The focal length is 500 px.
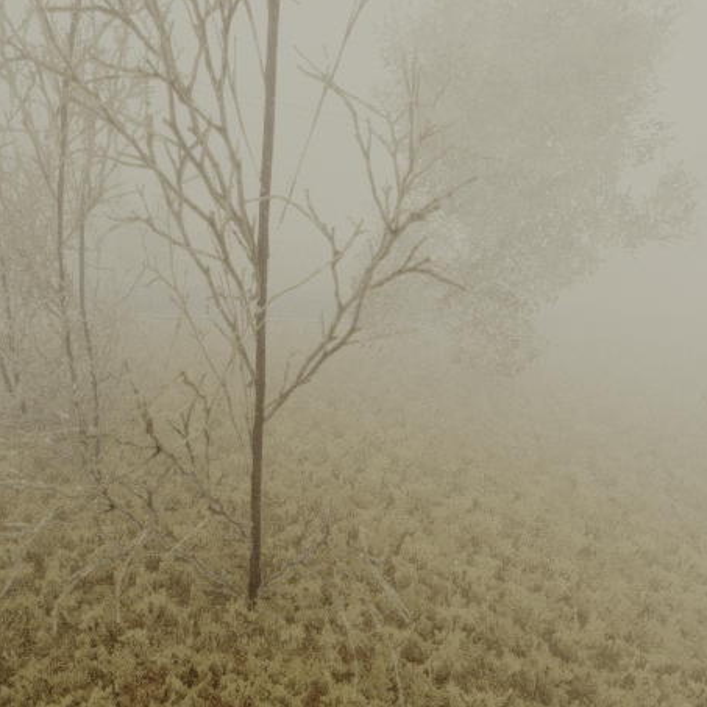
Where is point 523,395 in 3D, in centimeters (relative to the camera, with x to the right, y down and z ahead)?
(645, 175, 1951)

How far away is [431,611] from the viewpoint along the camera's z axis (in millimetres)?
8605

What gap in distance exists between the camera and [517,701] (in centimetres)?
716

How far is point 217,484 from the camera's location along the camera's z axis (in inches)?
463

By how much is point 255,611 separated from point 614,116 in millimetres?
15477

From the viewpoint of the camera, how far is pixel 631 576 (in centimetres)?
1046

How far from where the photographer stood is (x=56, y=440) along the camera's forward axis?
4.10m

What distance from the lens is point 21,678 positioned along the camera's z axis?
20.4ft

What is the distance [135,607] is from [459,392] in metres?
12.9

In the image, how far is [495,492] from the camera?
1311 centimetres

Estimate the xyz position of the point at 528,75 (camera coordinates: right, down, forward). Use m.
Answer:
(5.15, -8.15, 16.39)

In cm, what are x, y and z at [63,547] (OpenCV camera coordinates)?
(-544, 364, 866)

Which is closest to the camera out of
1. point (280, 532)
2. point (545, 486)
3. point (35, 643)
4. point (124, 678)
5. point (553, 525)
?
point (124, 678)

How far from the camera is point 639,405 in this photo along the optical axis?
19.8 metres

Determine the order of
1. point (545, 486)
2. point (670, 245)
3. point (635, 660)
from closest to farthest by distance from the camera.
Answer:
1. point (635, 660)
2. point (545, 486)
3. point (670, 245)

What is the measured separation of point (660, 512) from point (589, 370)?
441 inches

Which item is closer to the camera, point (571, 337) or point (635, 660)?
point (635, 660)

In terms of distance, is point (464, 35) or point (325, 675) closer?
point (325, 675)

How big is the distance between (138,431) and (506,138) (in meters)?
14.1

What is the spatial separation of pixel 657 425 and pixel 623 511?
7.04 m

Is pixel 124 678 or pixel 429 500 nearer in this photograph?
pixel 124 678

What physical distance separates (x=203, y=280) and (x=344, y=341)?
27.9 meters

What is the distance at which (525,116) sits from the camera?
1646 cm
